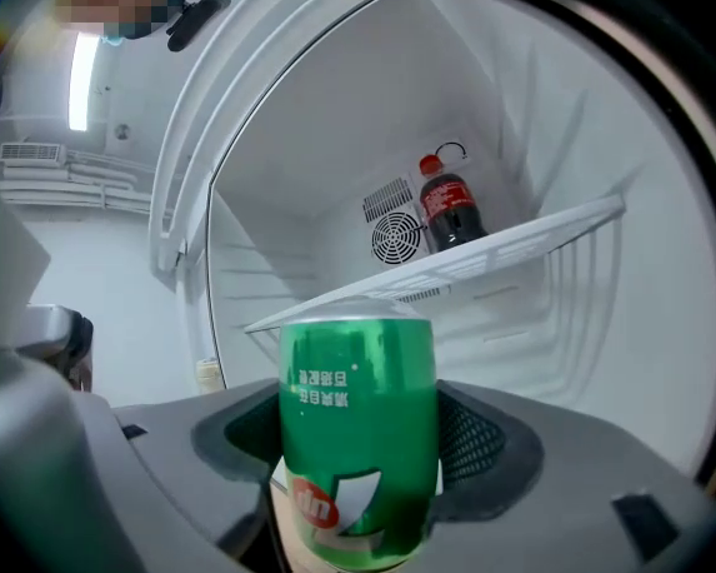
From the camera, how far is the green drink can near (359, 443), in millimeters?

51 mm.

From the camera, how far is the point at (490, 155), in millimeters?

179 mm.

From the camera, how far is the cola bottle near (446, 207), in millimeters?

186 mm.

